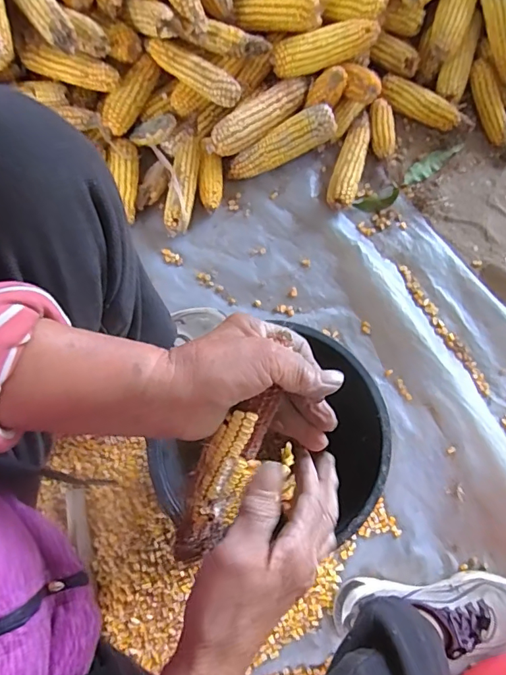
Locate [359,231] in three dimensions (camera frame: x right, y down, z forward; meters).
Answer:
(0.154, -0.151, 0.690)

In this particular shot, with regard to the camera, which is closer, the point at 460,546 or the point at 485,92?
the point at 460,546

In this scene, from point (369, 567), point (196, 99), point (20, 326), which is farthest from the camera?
point (196, 99)

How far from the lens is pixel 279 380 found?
0.950 ft

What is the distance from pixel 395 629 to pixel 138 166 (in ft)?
2.159

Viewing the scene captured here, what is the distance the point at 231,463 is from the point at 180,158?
50.8cm

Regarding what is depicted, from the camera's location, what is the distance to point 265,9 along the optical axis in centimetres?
63.8

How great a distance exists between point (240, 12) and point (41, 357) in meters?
0.596

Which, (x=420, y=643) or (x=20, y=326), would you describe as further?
(x=420, y=643)

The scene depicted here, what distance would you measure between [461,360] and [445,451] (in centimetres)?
12.8

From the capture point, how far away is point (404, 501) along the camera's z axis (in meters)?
0.614

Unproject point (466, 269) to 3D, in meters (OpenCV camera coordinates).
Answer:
(0.303, -0.094, 0.668)

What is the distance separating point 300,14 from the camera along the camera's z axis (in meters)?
0.627

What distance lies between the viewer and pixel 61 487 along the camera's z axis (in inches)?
24.47

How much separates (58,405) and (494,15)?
2.352ft

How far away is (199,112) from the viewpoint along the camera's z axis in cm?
67.8

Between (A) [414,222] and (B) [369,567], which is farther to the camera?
(A) [414,222]

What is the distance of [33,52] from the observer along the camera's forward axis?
0.608 m

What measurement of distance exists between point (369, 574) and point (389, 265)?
0.423m

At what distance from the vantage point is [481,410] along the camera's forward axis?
2.022ft

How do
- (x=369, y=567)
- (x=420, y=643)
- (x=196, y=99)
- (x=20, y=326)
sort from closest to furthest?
1. (x=20, y=326)
2. (x=420, y=643)
3. (x=369, y=567)
4. (x=196, y=99)

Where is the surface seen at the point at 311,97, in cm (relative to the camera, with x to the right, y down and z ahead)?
(8.0, -32.3, 66.2)

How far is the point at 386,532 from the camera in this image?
0.611 m
